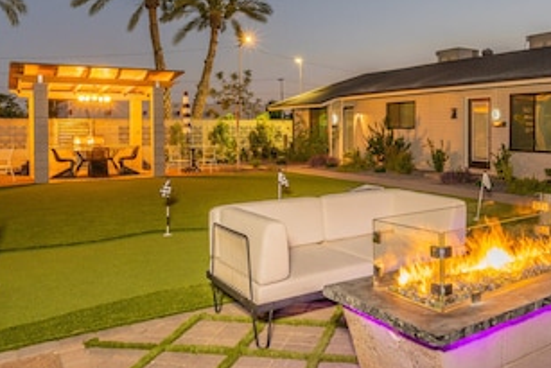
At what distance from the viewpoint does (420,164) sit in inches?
720

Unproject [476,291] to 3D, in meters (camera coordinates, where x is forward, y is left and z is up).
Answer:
(2.89, -1.20, -0.64)

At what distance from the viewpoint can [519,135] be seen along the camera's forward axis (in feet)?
48.3

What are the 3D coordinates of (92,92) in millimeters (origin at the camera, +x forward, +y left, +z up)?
(20183, 6756, 3559)

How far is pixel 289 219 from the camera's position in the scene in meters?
5.45

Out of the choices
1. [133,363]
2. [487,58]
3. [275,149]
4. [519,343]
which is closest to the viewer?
[519,343]

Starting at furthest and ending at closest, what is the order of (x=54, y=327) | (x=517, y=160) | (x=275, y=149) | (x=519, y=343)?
(x=275, y=149), (x=517, y=160), (x=54, y=327), (x=519, y=343)

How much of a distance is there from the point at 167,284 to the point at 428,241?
4.22 metres

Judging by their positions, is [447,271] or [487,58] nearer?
[447,271]

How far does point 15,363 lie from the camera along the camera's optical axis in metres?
4.39

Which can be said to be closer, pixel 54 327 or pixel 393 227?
pixel 393 227

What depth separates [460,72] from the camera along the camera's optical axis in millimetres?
17517

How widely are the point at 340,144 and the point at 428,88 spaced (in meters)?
6.43

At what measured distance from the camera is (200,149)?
2431cm

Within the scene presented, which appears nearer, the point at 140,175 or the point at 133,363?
the point at 133,363

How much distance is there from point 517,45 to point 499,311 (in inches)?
1011

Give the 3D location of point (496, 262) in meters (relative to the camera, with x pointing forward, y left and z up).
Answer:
(3.35, -1.54, -0.55)

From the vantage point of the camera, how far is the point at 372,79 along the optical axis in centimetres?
2459

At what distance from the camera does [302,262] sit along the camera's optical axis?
4869 millimetres

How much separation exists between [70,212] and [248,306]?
8339mm

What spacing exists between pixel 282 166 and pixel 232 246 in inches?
707

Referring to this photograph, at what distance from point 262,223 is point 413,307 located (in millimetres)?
1897

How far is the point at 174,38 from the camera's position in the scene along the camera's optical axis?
84.4 ft
